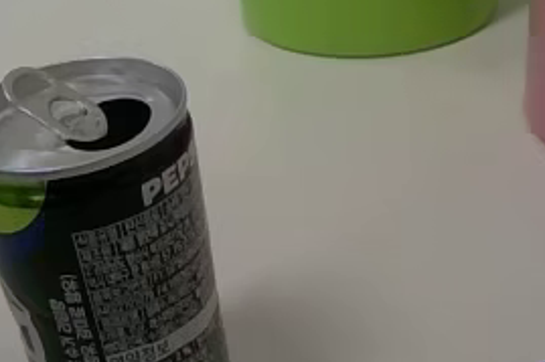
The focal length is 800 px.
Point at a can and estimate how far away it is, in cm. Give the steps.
Pixel: (112, 272)
Edge pixels: (2, 292), (211, 259)
Size in the image = √((211 - 2)² + (292 - 259)²) = 212 px
Actual size ≈ 4.8 cm
Distance from the camera = focal length · actual size / size in the image = 800 · 4.8 / 212 = 18.1 cm
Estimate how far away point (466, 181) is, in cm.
31.7
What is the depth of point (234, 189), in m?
0.329
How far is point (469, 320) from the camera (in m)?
0.251
